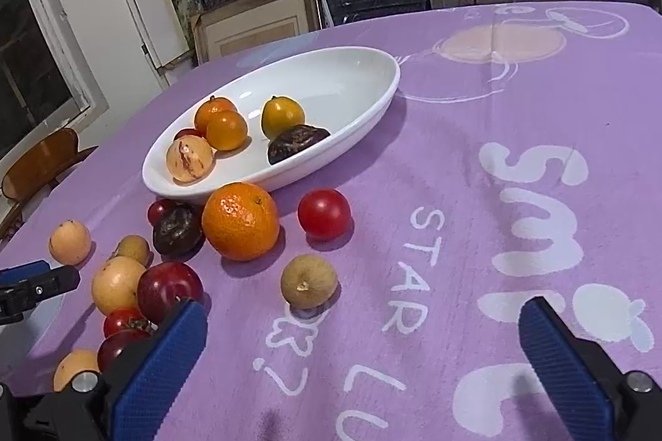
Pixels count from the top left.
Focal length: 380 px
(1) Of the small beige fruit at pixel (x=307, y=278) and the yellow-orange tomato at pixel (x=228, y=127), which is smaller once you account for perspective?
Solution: the small beige fruit
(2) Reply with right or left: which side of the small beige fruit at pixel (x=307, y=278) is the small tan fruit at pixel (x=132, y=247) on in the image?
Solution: left
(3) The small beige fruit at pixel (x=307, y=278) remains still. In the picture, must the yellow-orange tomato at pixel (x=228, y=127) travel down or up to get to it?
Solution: down
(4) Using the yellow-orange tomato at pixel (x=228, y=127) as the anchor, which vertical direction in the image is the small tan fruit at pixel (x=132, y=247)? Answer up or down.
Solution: down
